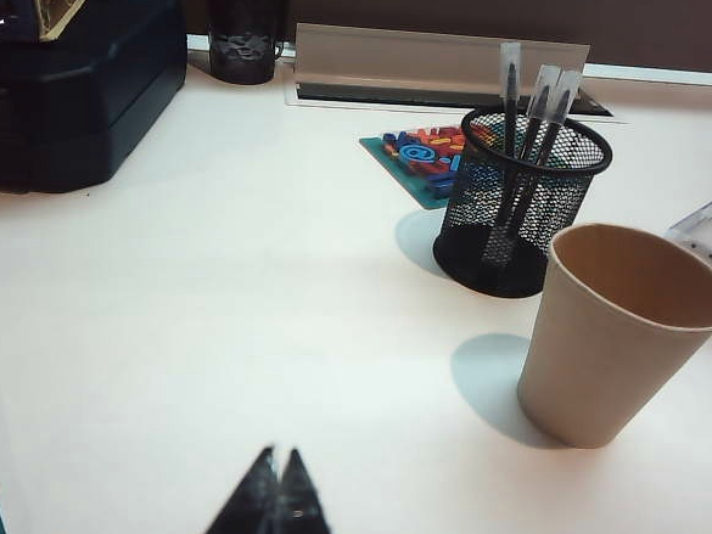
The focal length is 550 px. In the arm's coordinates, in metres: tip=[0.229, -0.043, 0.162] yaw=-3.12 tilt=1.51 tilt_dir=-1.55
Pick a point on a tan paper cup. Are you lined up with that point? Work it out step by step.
Tan paper cup: at (620, 330)
Spot straight below the gripper: below the picture
Gap right in the picture ≈ 0.127 m
Gap up in the picture ≈ 0.113 m
Picture right, in the arm's axes = (cos(yaw), sin(yaw)) = (cos(-3.12), sin(-3.12)) = (-1.000, -0.022)
Picture up, in the arm's axes = (-sin(yaw), cos(yaw)) = (0.022, -1.000)
Move = gap right × picture right + gap up × picture up = 0.127 × (-1.000, -0.022) + 0.113 × (0.022, -1.000) = (-0.125, -0.116) m
Target = tip + move = (0.229, -0.043) + (-0.125, -0.116) = (0.104, -0.159) m
Distance to move = √((-0.125)² + (-0.116)²) = 0.171 m
Lined up (within 0.02 m)? 0.171 ≥ 0.02, so no
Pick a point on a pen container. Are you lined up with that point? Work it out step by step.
Pen container: at (521, 207)
Spot straight below the gripper: below the picture
Gap right in the picture ≈ 0.122 m
Gap up in the picture ≈ 0.232 m
Picture right, in the arm's axes = (cos(yaw), sin(yaw)) = (cos(-3.12), sin(-3.12)) = (-1.000, -0.022)
Picture up, in the arm's axes = (-sin(yaw), cos(yaw)) = (0.022, -1.000)
Move = gap right × picture right + gap up × picture up = 0.122 × (-1.000, -0.022) + 0.232 × (0.022, -1.000) = (-0.117, -0.235) m
Target = tip + move = (0.229, -0.043) + (-0.117, -0.235) = (0.112, -0.278) m
Distance to move = √((-0.117)² + (-0.235)²) = 0.263 m
Lined up (within 0.02 m)? 0.263 ≥ 0.02, so no
